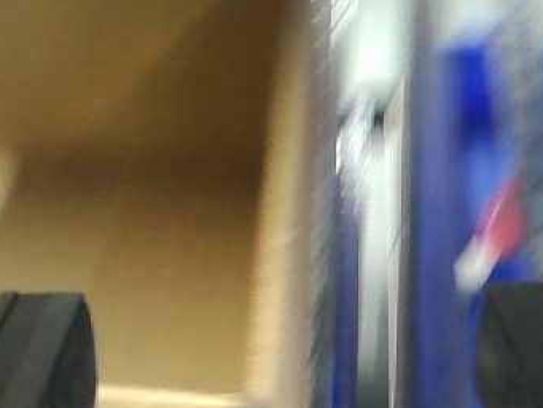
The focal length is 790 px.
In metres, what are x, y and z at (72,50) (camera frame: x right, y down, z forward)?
(-0.121, -0.094, 0.473)

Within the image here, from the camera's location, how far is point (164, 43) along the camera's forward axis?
1.520 feet

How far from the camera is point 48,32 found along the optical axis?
46.4 cm

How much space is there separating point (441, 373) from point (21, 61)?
12.08 inches

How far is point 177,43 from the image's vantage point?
0.462 metres

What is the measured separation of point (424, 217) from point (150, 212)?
7.06 inches

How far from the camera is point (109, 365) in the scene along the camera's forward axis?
1.509 ft

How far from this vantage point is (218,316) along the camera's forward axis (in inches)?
18.70

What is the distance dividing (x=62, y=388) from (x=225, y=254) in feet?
1.309

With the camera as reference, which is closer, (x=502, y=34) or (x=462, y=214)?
(x=462, y=214)

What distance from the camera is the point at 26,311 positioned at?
10.8cm

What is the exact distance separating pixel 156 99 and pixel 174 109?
0.013 m

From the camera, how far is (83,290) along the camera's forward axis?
49.1cm

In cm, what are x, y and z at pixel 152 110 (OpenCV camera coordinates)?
(-7.7, -6.0, 50.6)

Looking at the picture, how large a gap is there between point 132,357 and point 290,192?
8.63 inches

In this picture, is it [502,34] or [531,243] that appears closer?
[531,243]

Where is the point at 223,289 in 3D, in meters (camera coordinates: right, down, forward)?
(-0.029, 0.051, 0.487)

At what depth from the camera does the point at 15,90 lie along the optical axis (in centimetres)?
50.3

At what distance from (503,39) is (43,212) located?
14.99 inches

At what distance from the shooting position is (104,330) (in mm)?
474
